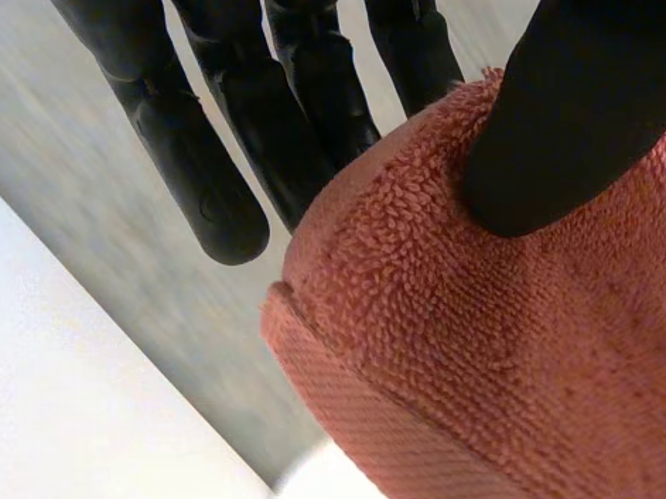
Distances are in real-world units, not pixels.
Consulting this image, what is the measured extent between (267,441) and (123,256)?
1.009 ft

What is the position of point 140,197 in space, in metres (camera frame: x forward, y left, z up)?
(0.710, 0.237, 0.065)

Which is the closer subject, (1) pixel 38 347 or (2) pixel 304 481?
(1) pixel 38 347

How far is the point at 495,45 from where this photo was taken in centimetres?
69.2

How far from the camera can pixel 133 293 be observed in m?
0.726

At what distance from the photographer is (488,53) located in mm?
694

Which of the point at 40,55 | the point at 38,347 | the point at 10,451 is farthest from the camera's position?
the point at 40,55

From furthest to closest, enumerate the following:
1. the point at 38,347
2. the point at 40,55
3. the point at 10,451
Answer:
the point at 40,55
the point at 38,347
the point at 10,451

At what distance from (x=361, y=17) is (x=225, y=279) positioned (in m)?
0.369

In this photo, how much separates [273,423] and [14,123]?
49.3 cm

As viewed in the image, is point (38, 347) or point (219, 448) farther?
point (219, 448)

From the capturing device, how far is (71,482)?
49.1 centimetres

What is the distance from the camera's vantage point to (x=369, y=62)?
2.268ft

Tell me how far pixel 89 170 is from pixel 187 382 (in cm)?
29.4

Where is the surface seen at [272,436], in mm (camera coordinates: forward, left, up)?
(755, 81, -252)

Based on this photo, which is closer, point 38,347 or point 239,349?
point 38,347

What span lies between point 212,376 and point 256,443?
0.110 m

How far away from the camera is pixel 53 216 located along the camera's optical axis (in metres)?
0.712

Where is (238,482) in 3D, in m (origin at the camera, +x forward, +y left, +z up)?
(0.691, 0.115, -0.287)

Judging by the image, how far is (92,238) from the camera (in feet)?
2.347

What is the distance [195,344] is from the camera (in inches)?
28.97

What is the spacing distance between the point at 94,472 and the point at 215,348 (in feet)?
0.789

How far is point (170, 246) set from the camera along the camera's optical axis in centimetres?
71.8
